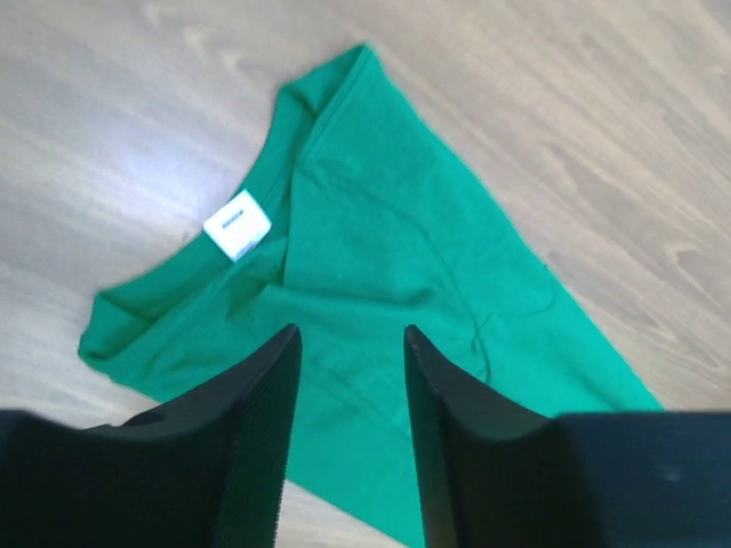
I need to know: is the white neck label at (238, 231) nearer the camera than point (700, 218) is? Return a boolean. True
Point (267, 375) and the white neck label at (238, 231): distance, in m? About 0.175 m.
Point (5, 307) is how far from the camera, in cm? About 22.8 cm.
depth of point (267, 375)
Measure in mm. About 101 mm.
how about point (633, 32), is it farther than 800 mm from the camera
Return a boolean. False
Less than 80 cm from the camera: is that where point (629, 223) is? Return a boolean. True
